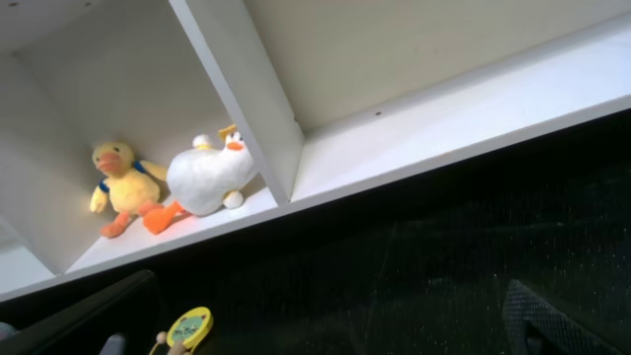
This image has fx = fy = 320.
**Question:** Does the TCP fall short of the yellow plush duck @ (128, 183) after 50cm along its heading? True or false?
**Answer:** false

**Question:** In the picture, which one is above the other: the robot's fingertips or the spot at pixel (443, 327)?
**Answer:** the robot's fingertips

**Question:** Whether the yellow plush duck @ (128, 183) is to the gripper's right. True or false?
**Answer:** false

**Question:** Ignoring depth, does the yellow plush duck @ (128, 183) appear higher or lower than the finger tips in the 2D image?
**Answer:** higher

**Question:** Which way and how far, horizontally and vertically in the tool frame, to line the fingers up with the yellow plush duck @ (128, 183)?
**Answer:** left: 26.3cm, down: 14.2cm

